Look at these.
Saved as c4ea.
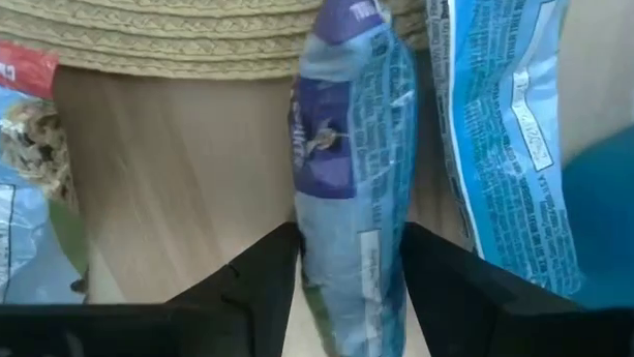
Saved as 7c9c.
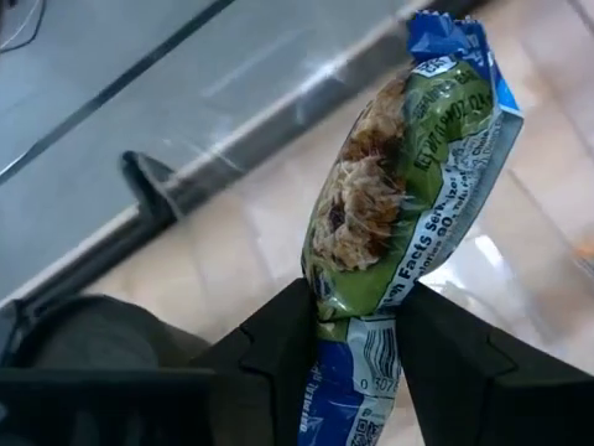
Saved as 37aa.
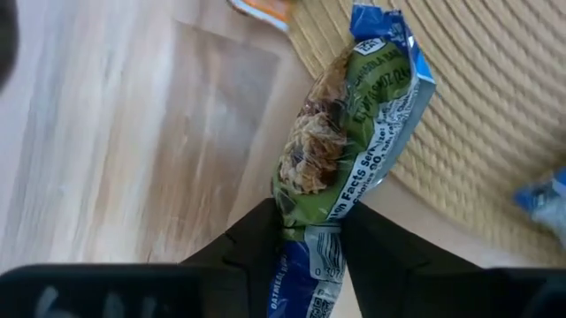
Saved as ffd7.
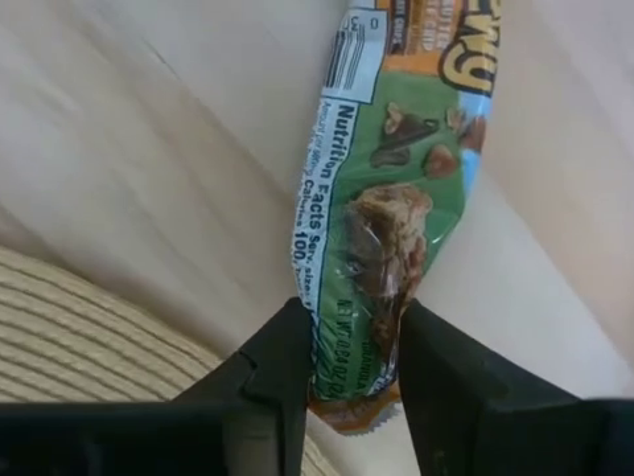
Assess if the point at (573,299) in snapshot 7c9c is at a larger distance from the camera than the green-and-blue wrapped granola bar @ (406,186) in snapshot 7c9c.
Yes.
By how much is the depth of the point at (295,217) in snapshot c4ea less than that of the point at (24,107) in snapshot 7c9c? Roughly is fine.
2077 millimeters.
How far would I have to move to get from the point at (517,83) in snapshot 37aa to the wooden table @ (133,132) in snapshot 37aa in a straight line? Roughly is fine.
Around 139 millimeters.
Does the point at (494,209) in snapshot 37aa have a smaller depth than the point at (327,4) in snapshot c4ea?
No.
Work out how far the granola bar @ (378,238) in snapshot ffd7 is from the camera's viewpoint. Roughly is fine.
Around 94 millimeters.
